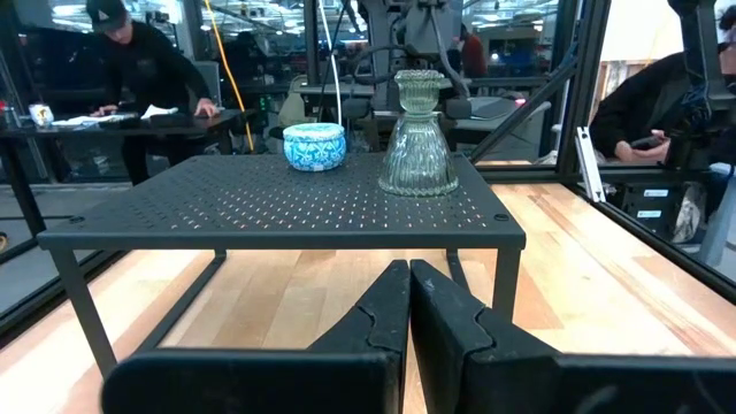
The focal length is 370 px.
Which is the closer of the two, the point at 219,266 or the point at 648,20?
the point at 219,266

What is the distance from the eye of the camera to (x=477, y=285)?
1.427ft

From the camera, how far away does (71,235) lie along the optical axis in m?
0.249

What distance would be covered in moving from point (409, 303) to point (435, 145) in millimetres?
245

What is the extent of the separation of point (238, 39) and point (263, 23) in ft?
0.828

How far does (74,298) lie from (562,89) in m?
0.843

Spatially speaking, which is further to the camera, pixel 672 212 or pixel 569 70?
pixel 672 212

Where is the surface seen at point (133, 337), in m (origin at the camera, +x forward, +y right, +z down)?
(0.361, -0.232, 0.124)

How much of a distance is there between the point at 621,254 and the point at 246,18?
335.6 centimetres

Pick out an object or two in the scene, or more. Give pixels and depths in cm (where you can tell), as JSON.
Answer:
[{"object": "clear glass holder", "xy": [416, 132]}, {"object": "blue holder", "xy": [313, 146], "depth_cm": 37.1}, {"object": "black tray", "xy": [277, 207], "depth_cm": 29.0}, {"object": "person", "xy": [139, 69]}, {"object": "dark desk", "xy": [76, 130], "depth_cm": 205.1}]

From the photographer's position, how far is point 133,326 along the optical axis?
0.377m

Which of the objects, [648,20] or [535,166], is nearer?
[535,166]

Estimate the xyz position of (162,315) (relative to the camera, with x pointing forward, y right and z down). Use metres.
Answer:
(0.392, -0.221, 0.111)

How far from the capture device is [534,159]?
2.803 ft

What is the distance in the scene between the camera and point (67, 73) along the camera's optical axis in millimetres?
3193

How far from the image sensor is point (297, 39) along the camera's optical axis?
3.125 m

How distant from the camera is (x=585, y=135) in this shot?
0.716 metres

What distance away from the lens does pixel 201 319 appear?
386 mm
